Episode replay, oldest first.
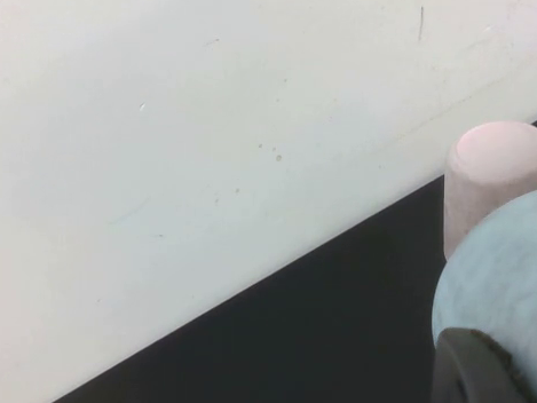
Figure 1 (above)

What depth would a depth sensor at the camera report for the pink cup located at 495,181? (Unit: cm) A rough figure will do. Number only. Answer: 43
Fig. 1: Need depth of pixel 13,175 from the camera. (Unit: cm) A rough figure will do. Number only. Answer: 50
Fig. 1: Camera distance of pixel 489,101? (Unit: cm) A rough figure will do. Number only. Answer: 66
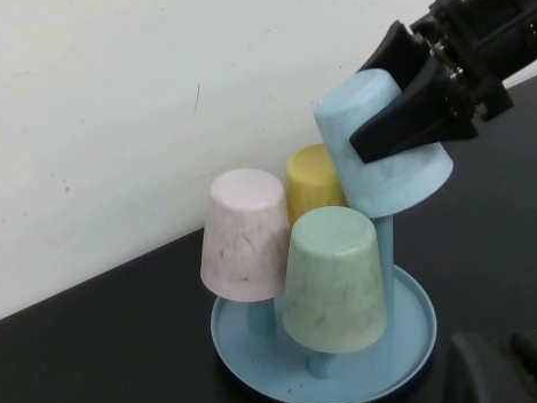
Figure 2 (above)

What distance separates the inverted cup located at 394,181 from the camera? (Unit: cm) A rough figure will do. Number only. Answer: 48
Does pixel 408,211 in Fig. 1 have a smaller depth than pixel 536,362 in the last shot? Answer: No.
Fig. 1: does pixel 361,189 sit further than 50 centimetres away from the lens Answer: Yes.
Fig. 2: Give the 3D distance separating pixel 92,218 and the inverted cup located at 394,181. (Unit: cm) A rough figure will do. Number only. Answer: 33
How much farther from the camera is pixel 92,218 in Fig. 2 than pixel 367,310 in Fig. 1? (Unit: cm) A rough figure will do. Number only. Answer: 11
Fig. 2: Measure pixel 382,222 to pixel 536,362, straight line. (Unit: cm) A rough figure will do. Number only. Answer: 42
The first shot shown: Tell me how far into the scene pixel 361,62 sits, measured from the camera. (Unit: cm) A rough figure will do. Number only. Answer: 58
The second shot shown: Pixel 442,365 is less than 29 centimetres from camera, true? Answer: No.
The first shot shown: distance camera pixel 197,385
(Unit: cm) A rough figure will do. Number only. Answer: 57
